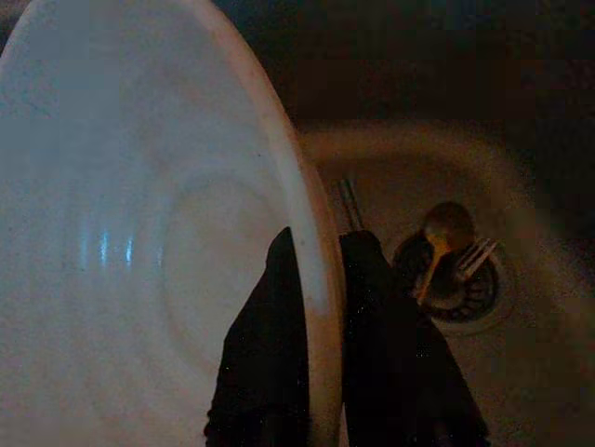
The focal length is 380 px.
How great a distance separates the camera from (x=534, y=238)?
1.061 feet

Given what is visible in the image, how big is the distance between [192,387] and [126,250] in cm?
6.0

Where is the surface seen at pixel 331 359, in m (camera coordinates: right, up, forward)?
(0.005, -0.023, 0.061)

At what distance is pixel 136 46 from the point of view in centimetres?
11.0

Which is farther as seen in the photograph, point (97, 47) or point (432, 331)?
point (97, 47)

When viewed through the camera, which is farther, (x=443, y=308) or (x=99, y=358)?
(x=443, y=308)

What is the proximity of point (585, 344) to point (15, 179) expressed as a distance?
386 millimetres

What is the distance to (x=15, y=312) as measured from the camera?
14.6 cm

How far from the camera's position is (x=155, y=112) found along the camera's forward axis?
12.8 centimetres

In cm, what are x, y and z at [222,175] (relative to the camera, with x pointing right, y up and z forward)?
(-2.5, 1.4, 12.4)

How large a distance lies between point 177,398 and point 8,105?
0.383 feet

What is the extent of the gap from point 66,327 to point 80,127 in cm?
8.0

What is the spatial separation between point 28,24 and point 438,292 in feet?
1.051

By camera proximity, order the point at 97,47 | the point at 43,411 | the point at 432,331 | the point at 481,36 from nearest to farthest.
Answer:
the point at 432,331 < the point at 97,47 < the point at 43,411 < the point at 481,36

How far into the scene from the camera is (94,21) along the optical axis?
10.5 cm

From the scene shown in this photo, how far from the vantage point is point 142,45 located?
0.356ft

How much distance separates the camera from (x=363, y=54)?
31.9cm

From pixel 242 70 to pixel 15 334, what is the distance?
0.148m

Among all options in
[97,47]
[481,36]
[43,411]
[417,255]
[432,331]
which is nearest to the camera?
[432,331]

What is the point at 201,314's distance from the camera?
0.451 feet

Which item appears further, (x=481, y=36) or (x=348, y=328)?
(x=481, y=36)

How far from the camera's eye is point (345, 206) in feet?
1.163

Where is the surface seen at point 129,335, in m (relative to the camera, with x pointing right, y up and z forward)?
(-0.068, -0.047, 0.150)
